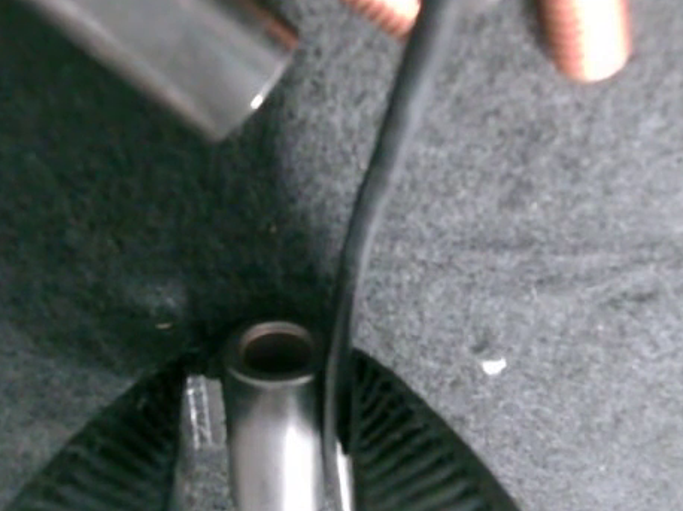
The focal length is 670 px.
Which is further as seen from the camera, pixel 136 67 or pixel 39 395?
pixel 39 395

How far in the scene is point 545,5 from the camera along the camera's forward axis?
119 mm

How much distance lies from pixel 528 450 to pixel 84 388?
0.11 metres

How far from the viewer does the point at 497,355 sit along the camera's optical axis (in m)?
0.16

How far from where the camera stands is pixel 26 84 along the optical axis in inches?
4.70

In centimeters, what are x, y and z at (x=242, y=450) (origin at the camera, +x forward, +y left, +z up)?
(12.3, 1.8, -3.6)

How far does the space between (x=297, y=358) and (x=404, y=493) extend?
40 millimetres

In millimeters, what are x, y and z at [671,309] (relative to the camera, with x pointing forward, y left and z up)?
(157, -75, -12)

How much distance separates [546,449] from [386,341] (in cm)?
5.8

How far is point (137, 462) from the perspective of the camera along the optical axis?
3.72 inches

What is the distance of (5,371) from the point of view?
152 millimetres

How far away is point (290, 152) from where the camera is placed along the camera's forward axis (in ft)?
0.43

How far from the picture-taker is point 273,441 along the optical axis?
0.391 feet

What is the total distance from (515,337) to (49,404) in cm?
11.1

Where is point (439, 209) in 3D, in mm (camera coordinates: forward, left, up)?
(139, -20, 9)

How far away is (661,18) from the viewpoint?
12.3 cm

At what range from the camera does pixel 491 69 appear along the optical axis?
0.410ft

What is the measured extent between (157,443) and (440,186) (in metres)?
0.07

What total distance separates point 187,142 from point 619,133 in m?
0.08

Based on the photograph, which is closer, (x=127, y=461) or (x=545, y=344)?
(x=127, y=461)

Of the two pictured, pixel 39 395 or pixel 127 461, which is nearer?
pixel 127 461
